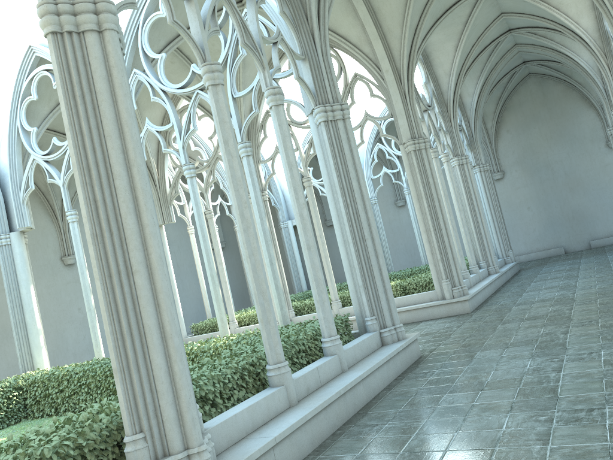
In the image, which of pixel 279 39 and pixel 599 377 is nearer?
pixel 599 377

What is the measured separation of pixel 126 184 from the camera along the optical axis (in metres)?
4.00

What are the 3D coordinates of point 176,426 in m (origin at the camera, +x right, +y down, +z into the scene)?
(-0.95, 1.42, 3.85)

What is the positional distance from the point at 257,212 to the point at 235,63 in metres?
2.57

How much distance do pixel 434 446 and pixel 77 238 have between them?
30.0 ft

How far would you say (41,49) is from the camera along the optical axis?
36.8ft

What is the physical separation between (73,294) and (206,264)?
423 inches

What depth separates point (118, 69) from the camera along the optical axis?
4.10 meters

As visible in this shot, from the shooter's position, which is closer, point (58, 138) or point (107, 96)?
point (107, 96)

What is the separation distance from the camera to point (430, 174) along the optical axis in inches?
479

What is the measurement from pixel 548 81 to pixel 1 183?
20.7m

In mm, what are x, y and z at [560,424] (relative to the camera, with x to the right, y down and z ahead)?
(2033, 1558, 4258)

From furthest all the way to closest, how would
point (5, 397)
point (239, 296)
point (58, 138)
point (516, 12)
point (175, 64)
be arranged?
point (239, 296) → point (58, 138) → point (516, 12) → point (175, 64) → point (5, 397)

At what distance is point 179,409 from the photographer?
3.90m

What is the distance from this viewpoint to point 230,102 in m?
9.11

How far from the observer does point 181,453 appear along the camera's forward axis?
3.81 meters

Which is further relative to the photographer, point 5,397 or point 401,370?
point 5,397

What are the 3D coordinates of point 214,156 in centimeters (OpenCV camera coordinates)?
(-264, -210, 1518)

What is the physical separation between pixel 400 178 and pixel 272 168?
1263 cm

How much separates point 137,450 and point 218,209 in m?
16.0

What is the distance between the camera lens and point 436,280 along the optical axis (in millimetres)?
12176

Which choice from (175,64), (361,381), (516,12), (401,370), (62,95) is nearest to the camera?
(62,95)

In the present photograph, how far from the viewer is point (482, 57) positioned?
59.5ft
